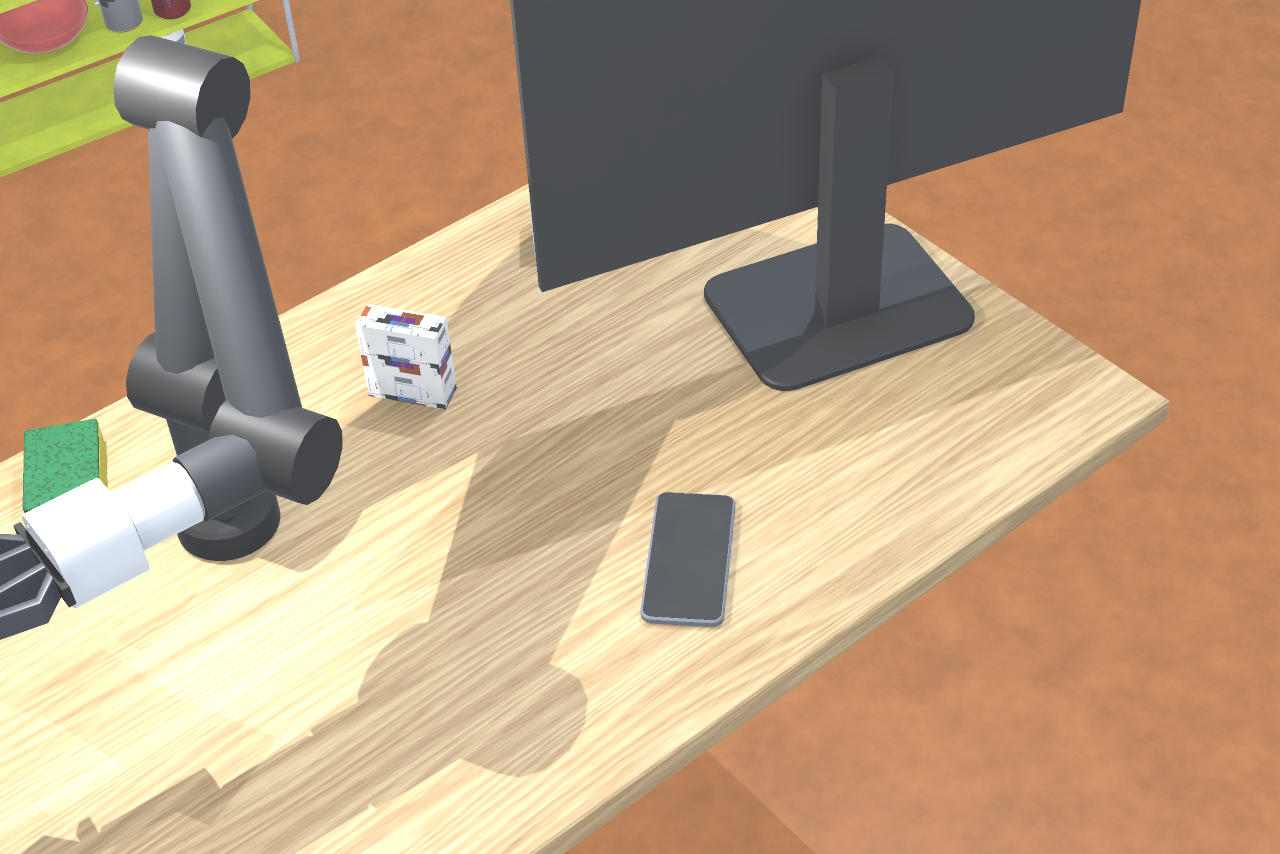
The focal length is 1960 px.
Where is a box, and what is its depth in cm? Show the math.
Pixel: (406, 356)
Opposite edges: (360, 349), (452, 364)
Span in pixels = √((452 − 360)² + (364 − 349)²) = 93 px
Actual span ≈ 8.3 cm
Depth = focal length × actual span / span in pixels = 1960 × 8.3 / 93 = 174.9 cm
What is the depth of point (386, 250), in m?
3.24
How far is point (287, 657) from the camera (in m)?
1.60
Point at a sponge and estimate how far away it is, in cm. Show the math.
Pixel: (61, 460)
Opposite edges: (23, 471), (106, 457)
Span in pixels = √((106 − 23)² + (471 − 457)²) = 84 px
Actual span ≈ 7.1 cm
Depth = focal length × actual span / span in pixels = 1960 × 7.1 / 84 = 165.7 cm
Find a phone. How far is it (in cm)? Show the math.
Pixel: (688, 560)
Opposite edges: (648, 555), (729, 563)
Span in pixels = √((729 − 648)² + (563 − 555)²) = 81 px
Actual span ≈ 6.9 cm
Depth = focal length × actual span / span in pixels = 1960 × 6.9 / 81 = 167.0 cm
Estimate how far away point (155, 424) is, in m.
1.79
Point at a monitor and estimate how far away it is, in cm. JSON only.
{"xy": [791, 136], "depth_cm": 169.4}
